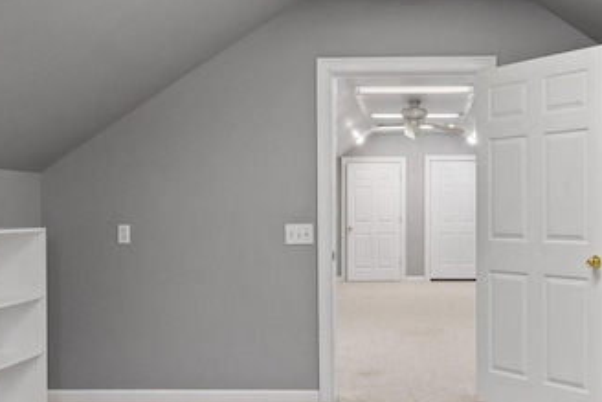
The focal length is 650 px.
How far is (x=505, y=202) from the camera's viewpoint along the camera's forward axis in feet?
12.0

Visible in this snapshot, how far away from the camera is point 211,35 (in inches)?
154

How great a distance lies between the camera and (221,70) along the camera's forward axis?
13.8ft

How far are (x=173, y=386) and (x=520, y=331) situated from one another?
2163mm

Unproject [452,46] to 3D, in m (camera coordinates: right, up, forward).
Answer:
(0.94, 0.96, 3.96)

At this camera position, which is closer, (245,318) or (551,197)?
(551,197)

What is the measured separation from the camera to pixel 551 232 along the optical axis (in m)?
3.37

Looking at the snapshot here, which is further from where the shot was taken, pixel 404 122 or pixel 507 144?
pixel 404 122

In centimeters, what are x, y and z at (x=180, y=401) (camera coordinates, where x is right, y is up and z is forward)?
(-72, -124, 417)

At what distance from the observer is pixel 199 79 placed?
4.22 metres

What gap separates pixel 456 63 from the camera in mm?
3929

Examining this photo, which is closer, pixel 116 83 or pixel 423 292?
pixel 116 83

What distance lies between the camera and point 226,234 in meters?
4.19

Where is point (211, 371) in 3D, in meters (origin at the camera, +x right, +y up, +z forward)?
(-0.53, -1.06, 4.17)

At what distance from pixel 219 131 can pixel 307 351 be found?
1472 millimetres

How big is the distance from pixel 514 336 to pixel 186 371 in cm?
204

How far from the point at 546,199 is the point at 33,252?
2.80m

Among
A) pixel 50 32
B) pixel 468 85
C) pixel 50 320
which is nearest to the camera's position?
pixel 50 32

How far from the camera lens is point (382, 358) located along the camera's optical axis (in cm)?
516

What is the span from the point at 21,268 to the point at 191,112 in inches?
51.2

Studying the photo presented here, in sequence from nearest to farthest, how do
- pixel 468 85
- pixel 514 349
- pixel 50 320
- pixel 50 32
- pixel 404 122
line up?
pixel 50 32, pixel 514 349, pixel 50 320, pixel 468 85, pixel 404 122

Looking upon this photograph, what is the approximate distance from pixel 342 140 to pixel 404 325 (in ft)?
13.9

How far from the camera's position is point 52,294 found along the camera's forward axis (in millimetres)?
4344
